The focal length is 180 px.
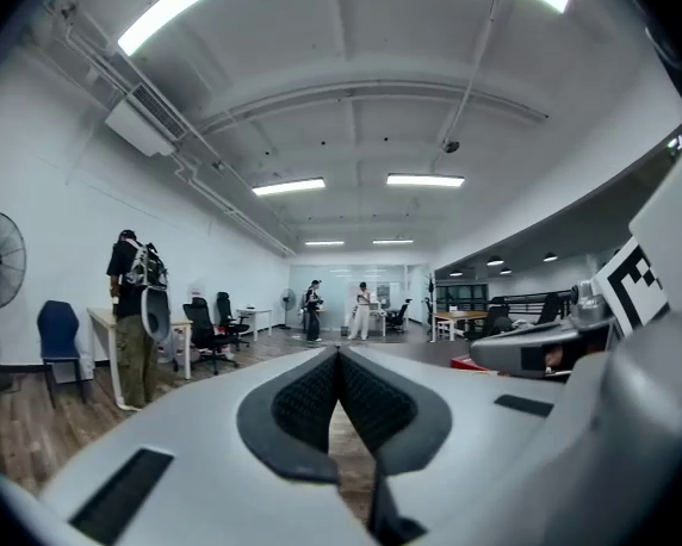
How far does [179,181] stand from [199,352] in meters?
2.777

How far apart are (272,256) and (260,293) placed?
1.281m

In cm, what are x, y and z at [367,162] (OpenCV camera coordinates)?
(51.3, -203.2, 296.1)

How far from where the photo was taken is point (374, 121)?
2.057 meters

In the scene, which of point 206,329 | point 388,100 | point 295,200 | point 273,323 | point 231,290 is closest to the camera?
point 388,100

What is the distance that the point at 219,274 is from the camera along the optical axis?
3.227m

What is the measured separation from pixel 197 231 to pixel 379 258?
5038 millimetres

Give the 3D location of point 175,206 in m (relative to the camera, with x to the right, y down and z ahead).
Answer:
(-2.609, -1.016, 2.091)

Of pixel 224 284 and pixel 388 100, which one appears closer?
pixel 388 100

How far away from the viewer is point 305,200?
13.992 ft

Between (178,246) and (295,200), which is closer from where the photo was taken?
(178,246)

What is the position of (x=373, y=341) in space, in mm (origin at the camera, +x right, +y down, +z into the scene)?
(818, 1711, 4325)

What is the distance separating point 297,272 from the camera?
609.5 centimetres

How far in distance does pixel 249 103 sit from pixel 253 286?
4.009 meters

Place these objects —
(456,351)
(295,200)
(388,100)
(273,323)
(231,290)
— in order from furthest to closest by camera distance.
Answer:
(273,323), (295,200), (231,290), (388,100), (456,351)

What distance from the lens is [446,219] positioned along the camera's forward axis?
4.698 meters

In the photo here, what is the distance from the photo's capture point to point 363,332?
462.2 cm

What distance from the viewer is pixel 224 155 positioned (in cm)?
243.6

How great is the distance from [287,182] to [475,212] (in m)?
3.919

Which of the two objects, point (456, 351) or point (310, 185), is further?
point (310, 185)

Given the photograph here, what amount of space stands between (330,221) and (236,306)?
364.0 centimetres

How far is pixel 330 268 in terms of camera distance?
597.7 centimetres

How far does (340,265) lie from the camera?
594.5cm
